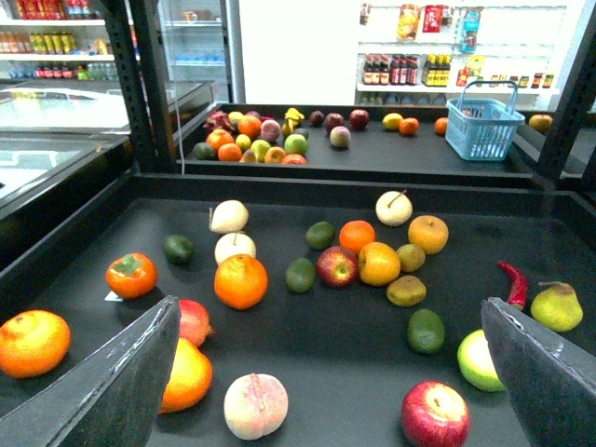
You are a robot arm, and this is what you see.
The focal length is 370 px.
alignment move for the peach at column 255, row 402? Tell me briefly. Answer: The move is 2.5 inches to the left and 14.5 inches down.
Could you estimate how far the peach at column 255, row 402 is from the camera? Tell me briefly. Answer: That's 18.9 inches.
